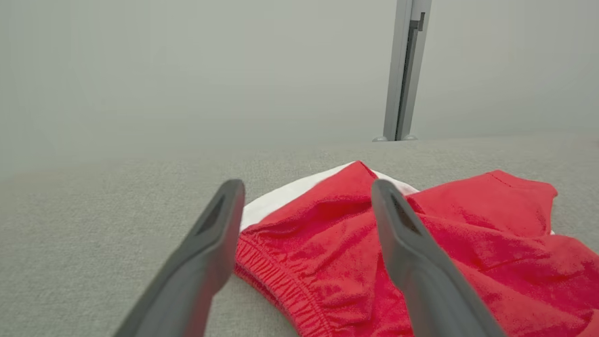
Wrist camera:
Next, the distance between the surface at [68, 120] and the surface at [448, 20]. In mm, please. Answer in JSON.
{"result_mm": 828}
Which sits further from the lens, the surface at [524, 250] or the surface at [68, 120]? Answer in JSON.
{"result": "surface at [68, 120]"}
Roughly how much farther back than the surface at [503, 180] is the surface at [128, 177]? In mm, please. Answer in JSON.
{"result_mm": 93}
What margin of depth does the surface at [448, 20] have over the surface at [486, 141]? In mm, please. Answer in JSON.
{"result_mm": 203}
Measure how far the surface at [524, 250] and the surface at [486, 141] are from each other. In mm, please. Answer in JSON.
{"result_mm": 273}
What distance is the surface at [556, 68] from the camera at? In mm, please. Answer in JSON.
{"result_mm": 701}
